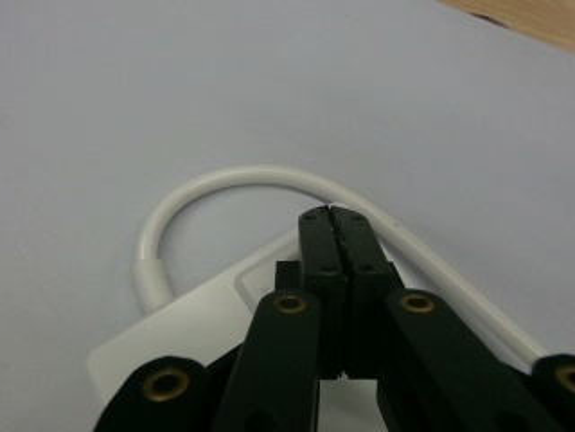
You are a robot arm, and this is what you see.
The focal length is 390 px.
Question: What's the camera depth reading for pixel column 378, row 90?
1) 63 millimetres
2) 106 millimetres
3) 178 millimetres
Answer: 3) 178 millimetres

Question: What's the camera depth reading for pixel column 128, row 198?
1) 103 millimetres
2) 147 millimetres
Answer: 2) 147 millimetres

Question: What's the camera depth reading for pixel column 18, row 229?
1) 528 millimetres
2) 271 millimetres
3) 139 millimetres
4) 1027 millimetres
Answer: 3) 139 millimetres

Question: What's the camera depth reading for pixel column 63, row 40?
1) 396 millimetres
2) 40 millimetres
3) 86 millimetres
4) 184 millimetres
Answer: 4) 184 millimetres

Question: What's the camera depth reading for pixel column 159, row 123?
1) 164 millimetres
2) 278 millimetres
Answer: 1) 164 millimetres

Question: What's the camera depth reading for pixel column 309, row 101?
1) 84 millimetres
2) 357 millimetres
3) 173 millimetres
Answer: 3) 173 millimetres

